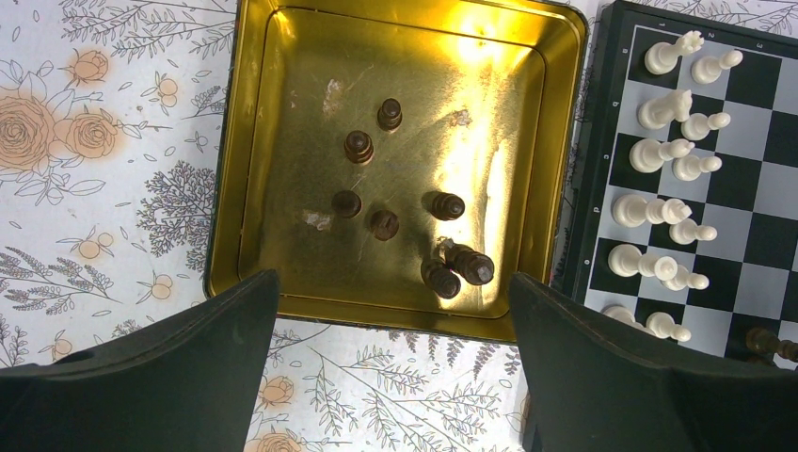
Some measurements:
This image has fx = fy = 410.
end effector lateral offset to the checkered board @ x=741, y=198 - 0.21 metres right.
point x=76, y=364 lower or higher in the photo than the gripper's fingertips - Lower.
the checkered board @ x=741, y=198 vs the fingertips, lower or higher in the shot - Higher.
